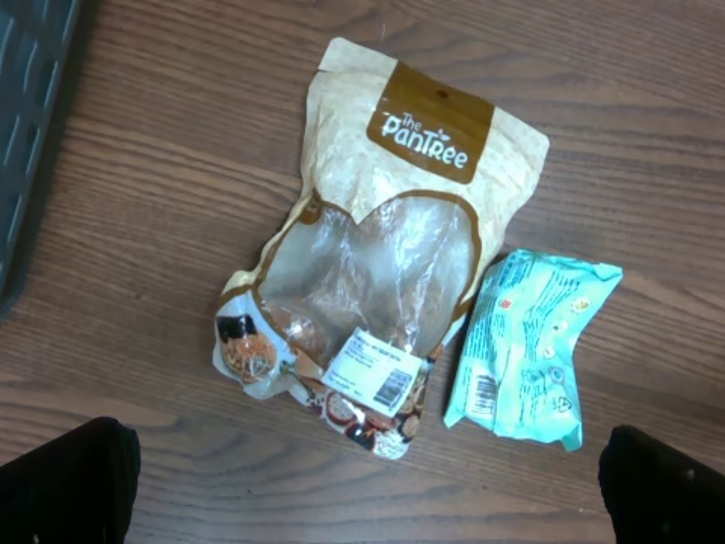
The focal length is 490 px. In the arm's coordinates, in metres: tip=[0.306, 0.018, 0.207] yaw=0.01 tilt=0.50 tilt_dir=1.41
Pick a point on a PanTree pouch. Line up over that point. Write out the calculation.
PanTree pouch: pixel (339, 318)
Spot straight below the gripper: (332, 345)
Offset right in the image ≈ 0.004 m
Offset up in the image ≈ 0.016 m
Image right, in the arm's axes = (cos(yaw), sin(yaw)) = (cos(0.01), sin(0.01)) = (1.000, 0.010)
Image up, in the arm's axes = (-sin(yaw), cos(yaw)) = (-0.010, 1.000)
Move = offset right × image right + offset up × image up = 0.004 × (1.000, 0.010) + 0.016 × (-0.010, 1.000) = (0.004, 0.016) m
Goal = tip + move = (0.306, 0.018) + (0.004, 0.016) = (0.310, 0.034) m
Distance to move = √(0.004² + 0.016²) = 0.016 m
Already lined up (within 0.02 m)? 0.016 < 0.02, so yes
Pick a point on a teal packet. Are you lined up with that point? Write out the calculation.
Teal packet: pixel (542, 295)
Spot straight below the gripper: (332, 345)
Offset right in the image ≈ 0.123 m
Offset up in the image ≈ 0.030 m
Image right, in the arm's axes = (cos(yaw), sin(yaw)) = (cos(0.01), sin(0.01)) = (1.000, 0.010)
Image up, in the arm's axes = (-sin(yaw), cos(yaw)) = (-0.010, 1.000)
Move = offset right × image right + offset up × image up = 0.123 × (1.000, 0.010) + 0.030 × (-0.010, 1.000) = (0.123, 0.031) m
Goal = tip + move = (0.306, 0.018) + (0.123, 0.031) = (0.429, 0.049) m
Distance to move = √(0.123² + 0.031²) = 0.127 m
Lined up (within 0.02 m)? 0.127 ≥ 0.02, so no
